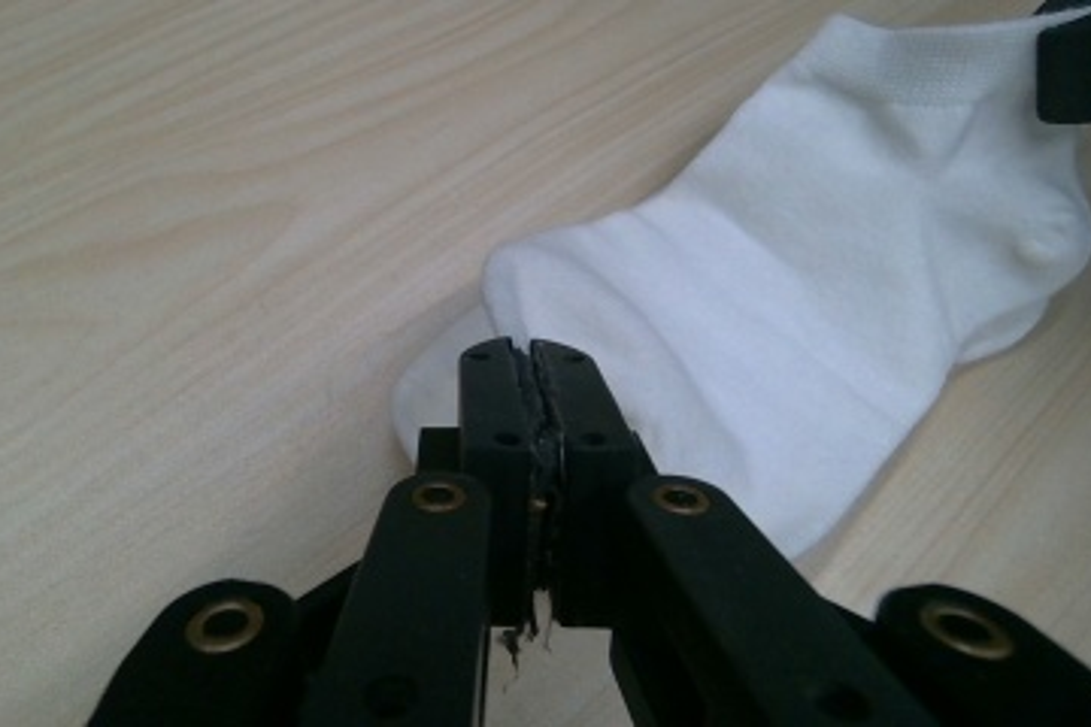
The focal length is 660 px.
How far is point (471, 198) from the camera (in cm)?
17.9
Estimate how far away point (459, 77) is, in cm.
20.0
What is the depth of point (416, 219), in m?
0.174
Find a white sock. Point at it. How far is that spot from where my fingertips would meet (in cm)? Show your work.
Where the fingertips would meet: pixel (523, 407), depth ≈ 11.4 cm
White sock: pixel (856, 249), depth ≈ 16.2 cm
Ahead = object depth - fingertip depth = 16.2 - 11.4 = 4.8 cm
Right of the fingertips ≈ 8.7 cm
Down from the fingertips ≈ -3.6 cm
Straight-line distance = √(ahead² + right² + down²) = √(4.8² + 8.7² + (-3.6)²) = 10.6 cm
